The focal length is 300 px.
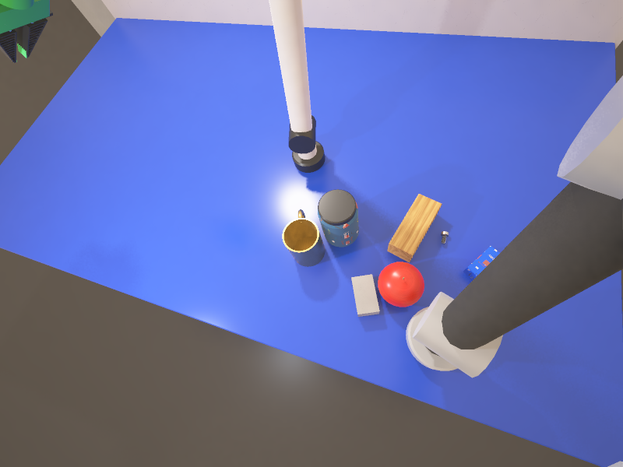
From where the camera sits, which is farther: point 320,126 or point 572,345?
point 320,126

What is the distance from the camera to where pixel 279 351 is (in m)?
1.282

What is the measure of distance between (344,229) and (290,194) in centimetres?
21.4

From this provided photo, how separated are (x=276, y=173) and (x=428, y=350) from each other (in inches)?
20.42

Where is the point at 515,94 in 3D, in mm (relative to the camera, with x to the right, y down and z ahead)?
(498, -340, 732)

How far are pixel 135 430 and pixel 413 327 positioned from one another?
4.397ft

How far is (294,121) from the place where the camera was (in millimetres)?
605

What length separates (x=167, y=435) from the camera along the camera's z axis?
1.226 meters

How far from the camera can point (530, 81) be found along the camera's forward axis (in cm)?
74.0

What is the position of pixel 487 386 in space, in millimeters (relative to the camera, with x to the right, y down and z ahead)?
(300, 262, 512)

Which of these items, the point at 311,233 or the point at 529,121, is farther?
the point at 529,121

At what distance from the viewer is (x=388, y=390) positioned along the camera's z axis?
1.161 meters

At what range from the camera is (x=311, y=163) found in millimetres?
709

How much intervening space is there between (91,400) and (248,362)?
0.735m

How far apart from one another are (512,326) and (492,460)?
107.6 centimetres

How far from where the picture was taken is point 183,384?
1.293 m

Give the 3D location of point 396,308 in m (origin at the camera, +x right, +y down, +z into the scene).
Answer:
(0.166, 0.147, 0.585)

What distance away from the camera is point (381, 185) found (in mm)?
695

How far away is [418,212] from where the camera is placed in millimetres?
603

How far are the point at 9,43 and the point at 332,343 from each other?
720mm
